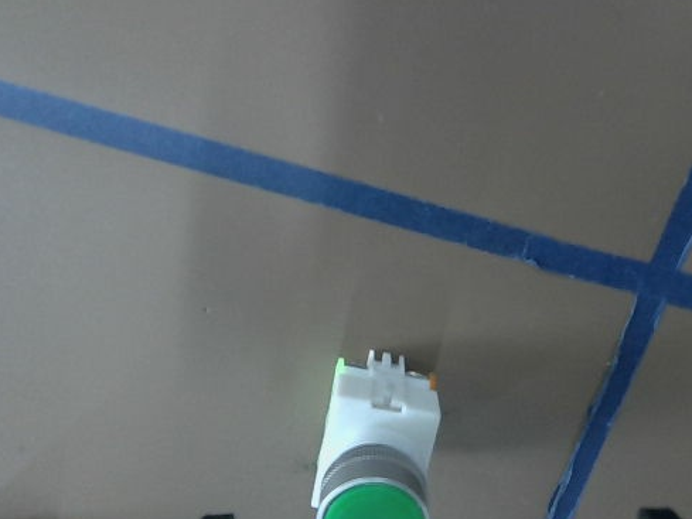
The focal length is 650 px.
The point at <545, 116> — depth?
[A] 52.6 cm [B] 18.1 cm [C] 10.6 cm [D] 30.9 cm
[B]
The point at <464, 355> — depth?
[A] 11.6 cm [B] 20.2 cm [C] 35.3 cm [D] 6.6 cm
[B]
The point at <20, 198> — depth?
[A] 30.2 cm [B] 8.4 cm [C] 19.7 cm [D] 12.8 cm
[C]
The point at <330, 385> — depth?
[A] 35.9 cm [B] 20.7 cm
[B]
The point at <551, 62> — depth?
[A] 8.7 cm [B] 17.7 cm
[B]
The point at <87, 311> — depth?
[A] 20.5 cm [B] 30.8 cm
[A]
